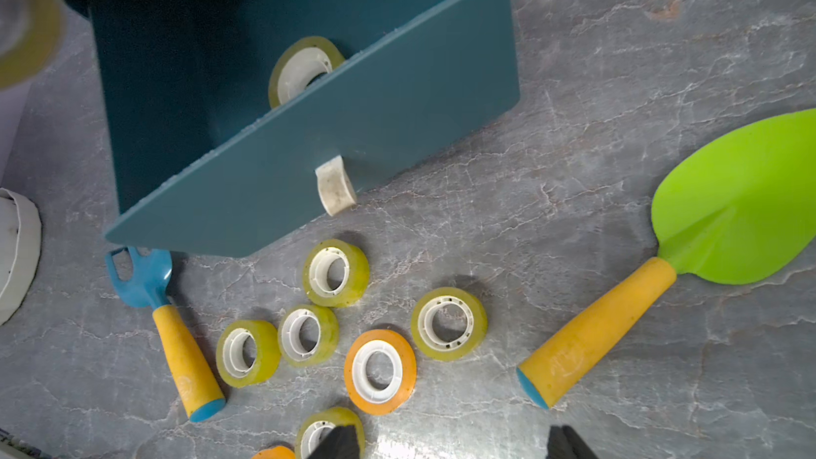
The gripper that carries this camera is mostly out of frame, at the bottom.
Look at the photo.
Q: How far is the fingertip position from the yellow-green tape roll located at (x=240, y=374), in m? Digits only.
A: 0.234
Q: The teal drawer located at (x=217, y=159) and the yellow handle located at (x=569, y=354), which one is more close to the robot fingers?
A: yellow handle
Q: Determine the vertical component, in the gripper camera image, of the green shovel located at (x=747, y=200)'s offset from the gripper's pointing line. (in m) Digits only. Positive means down.
A: -0.032
Q: The gripper needs to line up with the green shovel located at (x=747, y=200); what side-to-side move does that take, in m? Digits only. Positive means right.
A: +0.167
Q: What is the depth gap between the gripper fingertips and the green shovel located at (x=747, y=200), along the approach direction only, in m? Digits only.
A: 0.119
